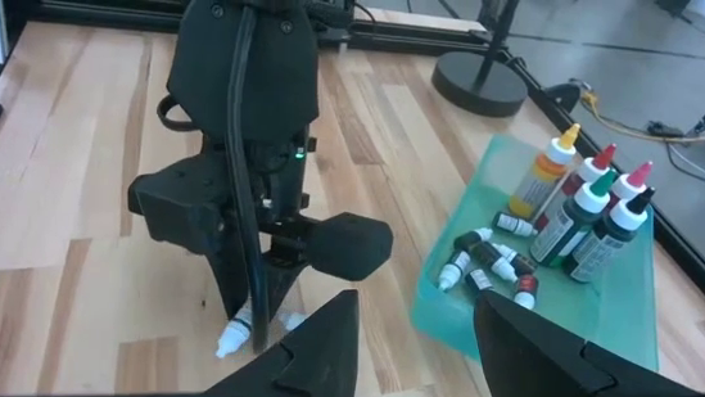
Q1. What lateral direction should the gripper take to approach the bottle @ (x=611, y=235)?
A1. right

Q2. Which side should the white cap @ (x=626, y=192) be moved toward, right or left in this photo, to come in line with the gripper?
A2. left

